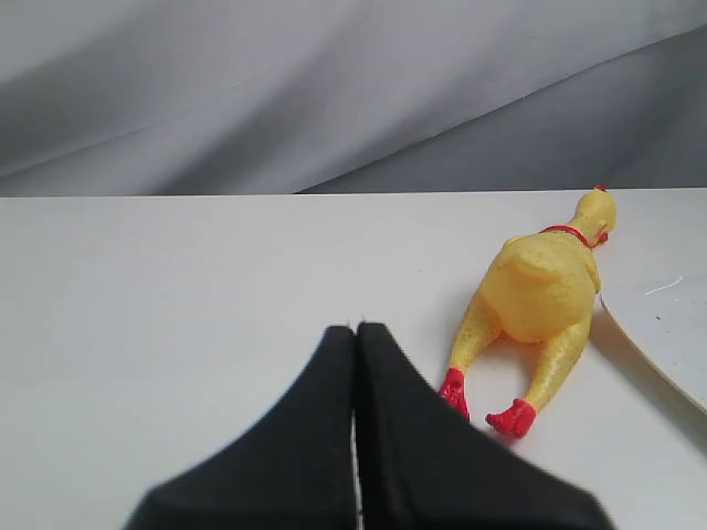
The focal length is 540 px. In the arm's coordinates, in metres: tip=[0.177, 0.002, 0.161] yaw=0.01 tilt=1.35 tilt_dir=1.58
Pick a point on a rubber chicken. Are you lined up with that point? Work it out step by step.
Rubber chicken: at (538, 296)
Spot straight below the gripper: below the image
Gap right in the image ≈ 0.124 m
Gap up in the image ≈ 0.198 m
Image right, in the arm's axes = (cos(yaw), sin(yaw)) = (cos(0.01), sin(0.01)) = (1.000, 0.010)
Image up, in the arm's axes = (-sin(yaw), cos(yaw)) = (-0.010, 1.000)
Move = gap right × image right + gap up × image up = 0.124 × (1.000, 0.010) + 0.198 × (-0.010, 1.000) = (0.122, 0.199) m
New position = tip + move = (0.177, 0.002) + (0.122, 0.199) = (0.299, 0.201) m
Length of the move = √(0.122² + 0.199²) = 0.233 m
Lined up (within 0.02 m)? 0.233 ≥ 0.02, so no
